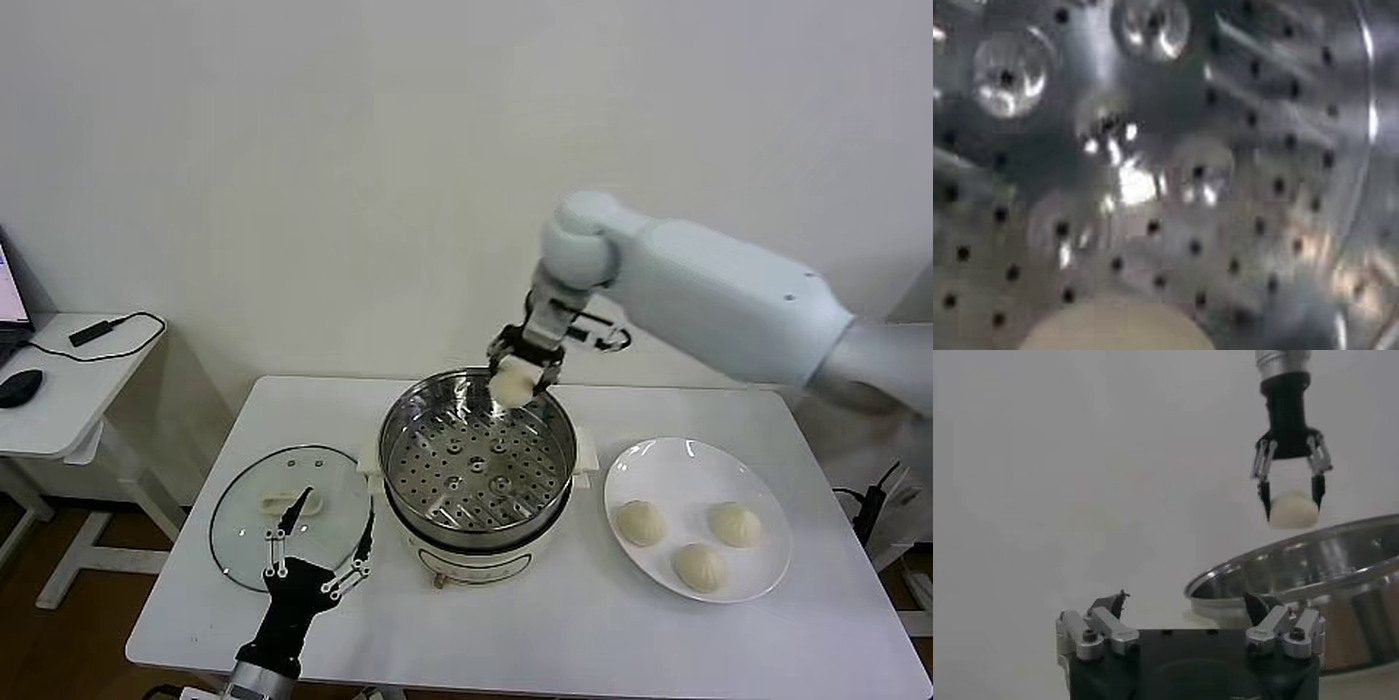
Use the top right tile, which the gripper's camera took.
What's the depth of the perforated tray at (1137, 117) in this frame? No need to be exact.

33 cm

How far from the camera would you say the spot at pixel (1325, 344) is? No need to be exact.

33 cm

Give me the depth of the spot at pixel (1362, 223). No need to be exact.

35 cm

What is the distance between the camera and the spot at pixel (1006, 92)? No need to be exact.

31 cm

